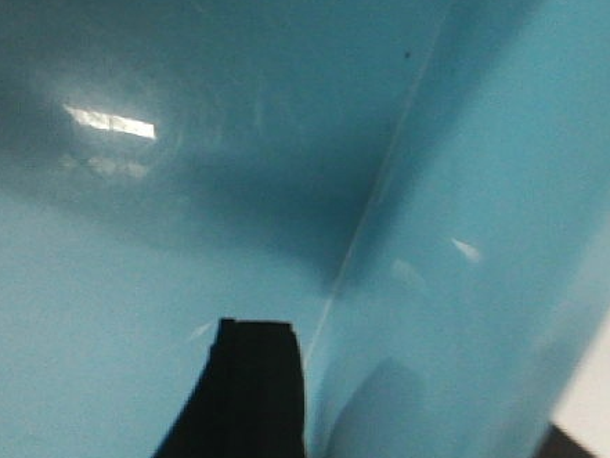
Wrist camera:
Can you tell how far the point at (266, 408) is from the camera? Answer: In this image, the depth of the point at (266, 408) is roughly 90 mm.
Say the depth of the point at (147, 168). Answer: Seen from the camera, the point at (147, 168) lies at a depth of 127 mm.
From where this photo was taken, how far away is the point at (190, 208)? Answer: The camera sees the point at (190, 208) at a depth of 130 mm.
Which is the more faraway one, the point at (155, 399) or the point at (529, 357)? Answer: Given the point at (155, 399) and the point at (529, 357), the farther one from the lens is the point at (155, 399).
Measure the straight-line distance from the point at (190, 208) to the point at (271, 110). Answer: Measured point to point, the point at (190, 208) and the point at (271, 110) are 24 mm apart.
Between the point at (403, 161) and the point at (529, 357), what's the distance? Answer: Between the point at (403, 161) and the point at (529, 357), the distance is 62 mm.
